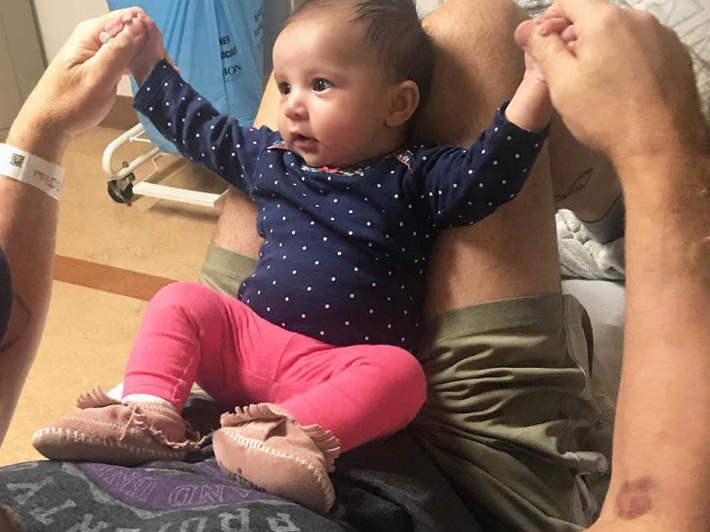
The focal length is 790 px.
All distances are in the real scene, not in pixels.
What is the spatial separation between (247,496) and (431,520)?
173 mm

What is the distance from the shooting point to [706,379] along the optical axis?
0.60 meters

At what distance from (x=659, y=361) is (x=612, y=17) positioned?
29 cm

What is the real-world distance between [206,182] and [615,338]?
1.54 metres

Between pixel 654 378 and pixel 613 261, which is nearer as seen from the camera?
pixel 654 378

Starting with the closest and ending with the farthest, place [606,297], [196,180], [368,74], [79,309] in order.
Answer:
[368,74]
[606,297]
[79,309]
[196,180]

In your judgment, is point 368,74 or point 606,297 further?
point 606,297

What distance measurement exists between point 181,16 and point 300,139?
41.4 inches

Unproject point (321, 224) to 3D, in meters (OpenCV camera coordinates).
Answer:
(-0.04, -0.05, 0.99)

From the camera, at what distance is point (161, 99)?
108 cm

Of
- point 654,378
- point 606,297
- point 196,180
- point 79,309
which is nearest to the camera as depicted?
point 654,378

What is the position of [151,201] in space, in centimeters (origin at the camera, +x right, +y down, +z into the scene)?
(-61, -19, 235)

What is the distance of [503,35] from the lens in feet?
3.13

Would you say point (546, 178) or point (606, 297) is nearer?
point (546, 178)

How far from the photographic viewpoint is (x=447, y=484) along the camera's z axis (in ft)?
2.65

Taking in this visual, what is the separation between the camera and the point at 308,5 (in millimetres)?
1044

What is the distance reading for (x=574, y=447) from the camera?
0.91m

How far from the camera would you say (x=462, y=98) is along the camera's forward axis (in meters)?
0.97

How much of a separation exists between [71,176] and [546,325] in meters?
1.96

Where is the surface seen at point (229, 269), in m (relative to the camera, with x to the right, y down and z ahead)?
(-0.17, 0.00, 1.08)

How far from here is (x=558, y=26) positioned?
744mm

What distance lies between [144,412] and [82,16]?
2167 mm

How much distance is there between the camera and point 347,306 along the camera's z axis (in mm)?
927
